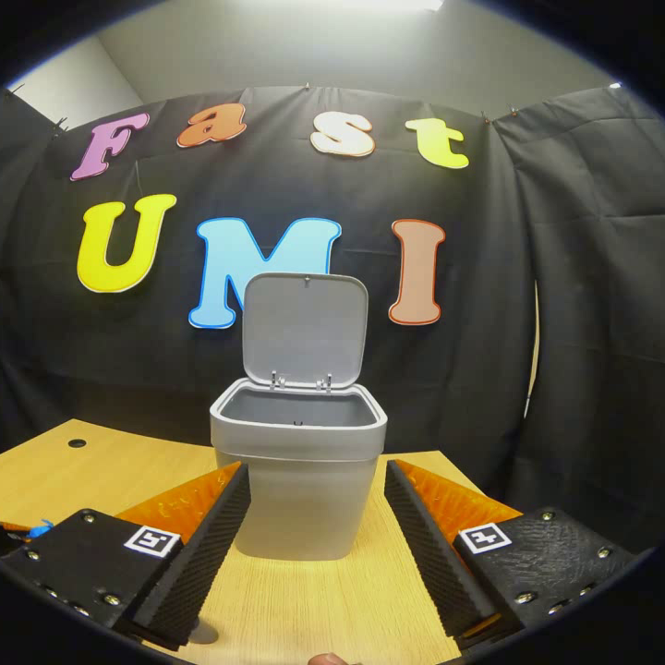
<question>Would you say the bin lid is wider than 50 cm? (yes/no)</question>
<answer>No.</answer>
